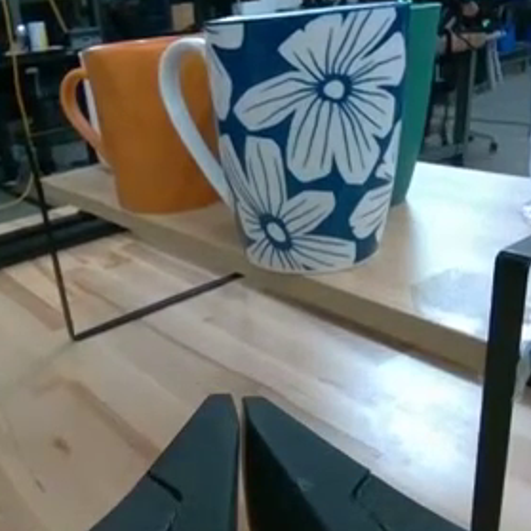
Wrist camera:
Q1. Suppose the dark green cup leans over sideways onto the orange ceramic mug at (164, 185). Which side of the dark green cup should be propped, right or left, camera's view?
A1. Left

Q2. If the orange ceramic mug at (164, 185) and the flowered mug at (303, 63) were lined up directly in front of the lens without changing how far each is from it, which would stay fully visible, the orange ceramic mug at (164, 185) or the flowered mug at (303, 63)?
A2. The flowered mug

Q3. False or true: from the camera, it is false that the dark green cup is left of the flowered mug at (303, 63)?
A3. True

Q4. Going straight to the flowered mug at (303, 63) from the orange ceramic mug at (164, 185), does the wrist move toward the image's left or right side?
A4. Right

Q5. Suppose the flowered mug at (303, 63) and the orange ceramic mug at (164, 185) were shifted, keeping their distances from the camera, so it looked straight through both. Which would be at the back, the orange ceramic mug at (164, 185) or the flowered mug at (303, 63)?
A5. The orange ceramic mug

